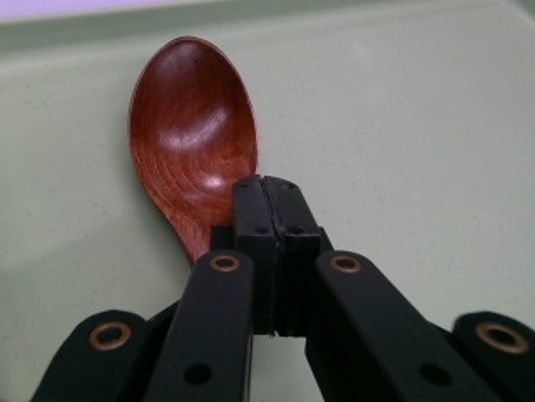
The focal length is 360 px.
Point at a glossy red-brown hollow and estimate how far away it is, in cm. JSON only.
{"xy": [194, 133], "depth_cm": 10.8}
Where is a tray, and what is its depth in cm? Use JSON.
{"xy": [415, 126], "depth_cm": 16.7}
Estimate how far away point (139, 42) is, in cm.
14.2
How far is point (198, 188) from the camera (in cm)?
10.1
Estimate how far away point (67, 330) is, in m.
0.09
